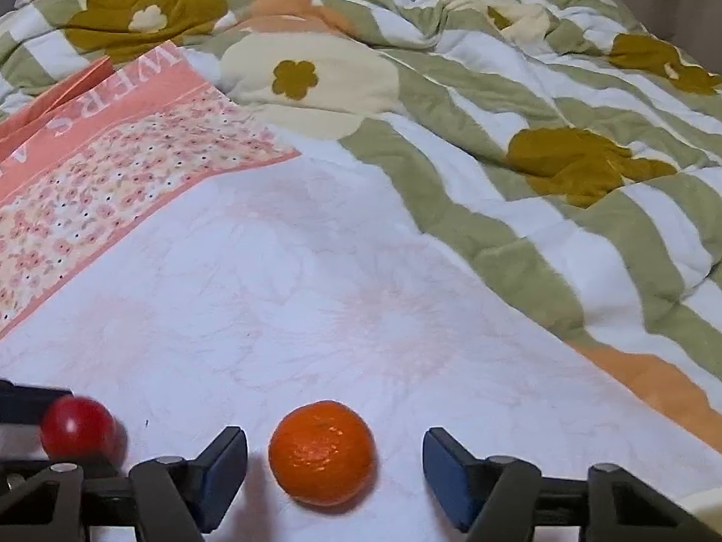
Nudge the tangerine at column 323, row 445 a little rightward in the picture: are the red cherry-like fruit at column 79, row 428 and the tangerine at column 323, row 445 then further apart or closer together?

Further apart

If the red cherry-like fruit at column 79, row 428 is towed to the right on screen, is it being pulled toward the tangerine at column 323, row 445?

Yes

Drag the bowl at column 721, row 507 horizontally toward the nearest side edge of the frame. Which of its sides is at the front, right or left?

Right

